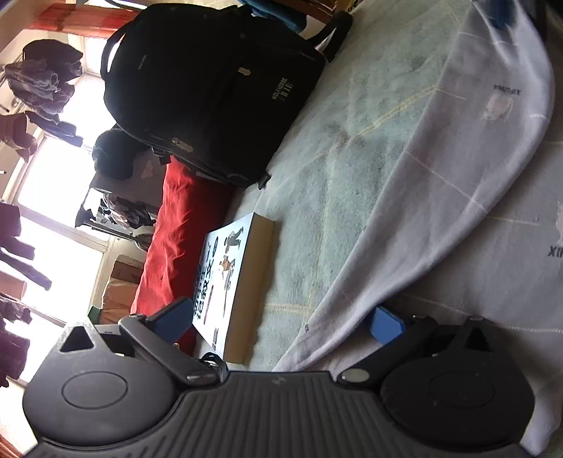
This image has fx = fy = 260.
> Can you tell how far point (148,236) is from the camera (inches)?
64.9
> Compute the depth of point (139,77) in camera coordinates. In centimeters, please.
36.5
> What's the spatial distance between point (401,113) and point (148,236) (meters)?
1.782
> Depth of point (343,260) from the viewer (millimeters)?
180
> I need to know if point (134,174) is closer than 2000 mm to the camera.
yes
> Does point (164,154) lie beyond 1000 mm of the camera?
no
